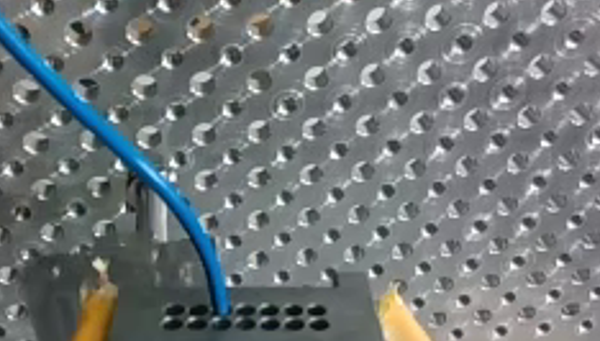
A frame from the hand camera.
How far does pixel column 557, row 252 sit from pixel column 414, row 78? Give it in m. Reply in plain English. Straight-line distance, pixel column 414, row 78 to pixel column 557, row 252: 0.113 m.
Which of pixel column 557, row 252 and the perforated worktop @ column 483, row 73 is the camera farther from? Use a full sentence. Measured from the camera, the farther of pixel column 557, row 252 and the perforated worktop @ column 483, row 73 is pixel column 557, row 252.
depth of pixel column 414, row 78
Give it in m. Use a full sentence. The camera sees pixel column 414, row 78 at a depth of 0.282 m.
